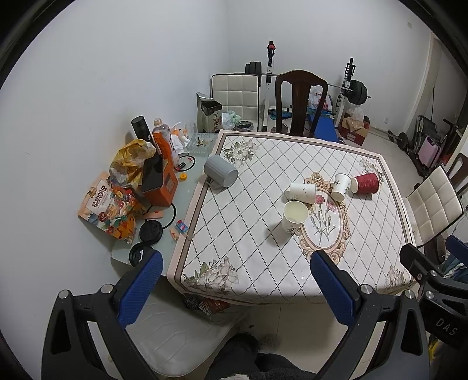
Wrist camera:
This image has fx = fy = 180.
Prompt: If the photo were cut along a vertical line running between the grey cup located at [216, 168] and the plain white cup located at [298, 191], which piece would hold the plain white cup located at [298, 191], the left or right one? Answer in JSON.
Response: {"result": "right"}

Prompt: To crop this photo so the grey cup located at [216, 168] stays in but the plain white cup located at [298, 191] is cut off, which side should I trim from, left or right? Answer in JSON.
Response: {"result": "right"}

